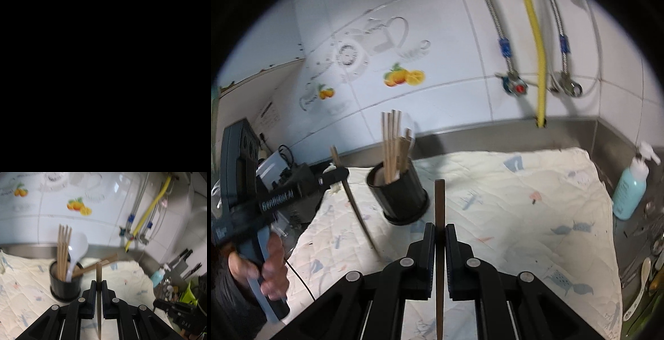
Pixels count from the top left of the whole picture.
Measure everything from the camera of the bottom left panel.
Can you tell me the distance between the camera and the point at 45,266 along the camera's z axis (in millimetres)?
318

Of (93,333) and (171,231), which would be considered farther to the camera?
(171,231)

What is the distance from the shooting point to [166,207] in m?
0.402

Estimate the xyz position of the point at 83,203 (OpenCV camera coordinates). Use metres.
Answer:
(-0.074, -0.197, 0.281)

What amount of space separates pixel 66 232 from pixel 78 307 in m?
0.260

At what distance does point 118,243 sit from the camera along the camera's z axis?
1.575 ft

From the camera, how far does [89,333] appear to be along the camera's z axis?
0.182 meters

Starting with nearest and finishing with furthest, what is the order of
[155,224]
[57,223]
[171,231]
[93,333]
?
[93,333] → [57,223] → [171,231] → [155,224]

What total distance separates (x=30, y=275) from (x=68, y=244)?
0.698 feet

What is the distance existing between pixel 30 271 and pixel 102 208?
0.400 metres

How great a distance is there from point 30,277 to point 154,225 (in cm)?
75.4

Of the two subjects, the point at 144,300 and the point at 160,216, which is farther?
the point at 160,216

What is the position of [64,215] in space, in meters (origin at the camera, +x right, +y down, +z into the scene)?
(-0.142, -0.152, 0.279)

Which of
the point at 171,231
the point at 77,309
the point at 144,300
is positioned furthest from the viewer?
the point at 171,231

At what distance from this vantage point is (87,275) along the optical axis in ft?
1.270

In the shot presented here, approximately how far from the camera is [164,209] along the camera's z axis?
1.376 feet

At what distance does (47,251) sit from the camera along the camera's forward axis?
0.301 m

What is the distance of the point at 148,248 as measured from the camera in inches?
23.26

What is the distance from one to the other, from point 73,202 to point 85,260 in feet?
0.852

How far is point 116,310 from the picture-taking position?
6.9 cm

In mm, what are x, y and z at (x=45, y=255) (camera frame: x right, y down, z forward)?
(-236, -3, 304)

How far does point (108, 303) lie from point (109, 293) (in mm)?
20

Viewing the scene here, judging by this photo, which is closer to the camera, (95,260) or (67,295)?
(67,295)
